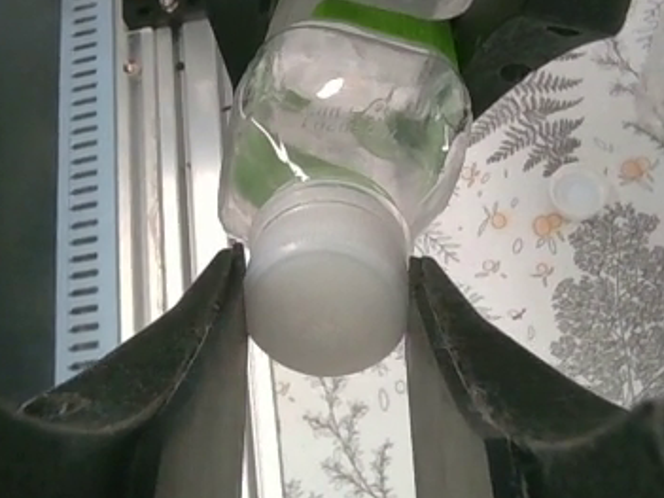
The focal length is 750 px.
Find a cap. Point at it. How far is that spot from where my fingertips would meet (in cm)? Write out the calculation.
Where the fingertips would meet: at (333, 271), depth ≈ 14.9 cm
Cap: at (328, 300), depth ≈ 13.3 cm
Ahead = object depth − fingertip depth = 13.3 − 14.9 = -1.6 cm
Right of the fingertips ≈ -0.1 cm
Down from the fingertips ≈ 0.3 cm
Total distance = √(ahead² + right² + down²) = √((-1.6)² + (-0.1)² + 0.3²) = 1.6 cm
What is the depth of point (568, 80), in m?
0.446
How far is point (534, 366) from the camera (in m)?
0.089
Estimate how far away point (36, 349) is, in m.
0.442
